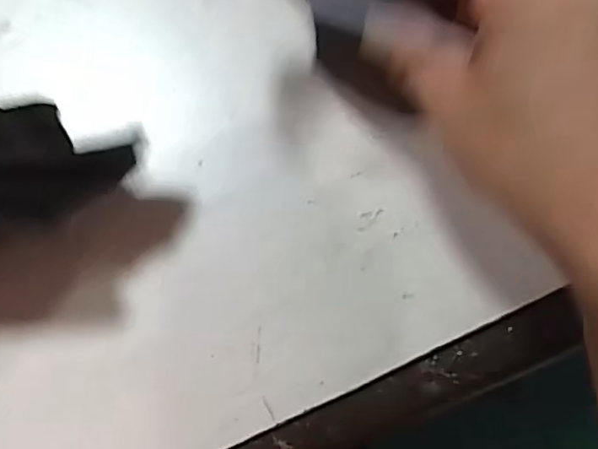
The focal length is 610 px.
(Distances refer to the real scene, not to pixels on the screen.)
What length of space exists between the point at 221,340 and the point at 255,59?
150 mm

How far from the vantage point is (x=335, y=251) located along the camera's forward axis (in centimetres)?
33.1

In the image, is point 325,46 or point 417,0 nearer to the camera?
point 417,0

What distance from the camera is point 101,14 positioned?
33.3 centimetres

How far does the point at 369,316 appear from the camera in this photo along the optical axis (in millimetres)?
330

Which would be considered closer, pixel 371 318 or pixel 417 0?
pixel 417 0

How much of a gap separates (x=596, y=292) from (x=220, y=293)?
0.171 m

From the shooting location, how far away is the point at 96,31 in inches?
13.06

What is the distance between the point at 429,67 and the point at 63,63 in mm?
192

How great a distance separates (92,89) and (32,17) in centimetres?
5.3

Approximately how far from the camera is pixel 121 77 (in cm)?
32.8

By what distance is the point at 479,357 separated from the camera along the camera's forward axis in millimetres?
344

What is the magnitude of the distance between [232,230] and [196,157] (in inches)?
1.71

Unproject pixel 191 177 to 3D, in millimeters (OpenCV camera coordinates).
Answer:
(-58, -24, 326)

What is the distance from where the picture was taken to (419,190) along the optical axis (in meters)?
0.335

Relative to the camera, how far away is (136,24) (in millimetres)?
335

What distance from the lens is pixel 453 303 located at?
0.334 m

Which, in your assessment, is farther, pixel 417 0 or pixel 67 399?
pixel 67 399

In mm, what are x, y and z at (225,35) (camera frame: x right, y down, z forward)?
(-41, -100, 335)

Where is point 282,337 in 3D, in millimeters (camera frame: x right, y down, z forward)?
(-10, 60, 325)

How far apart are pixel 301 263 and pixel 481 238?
0.092 meters
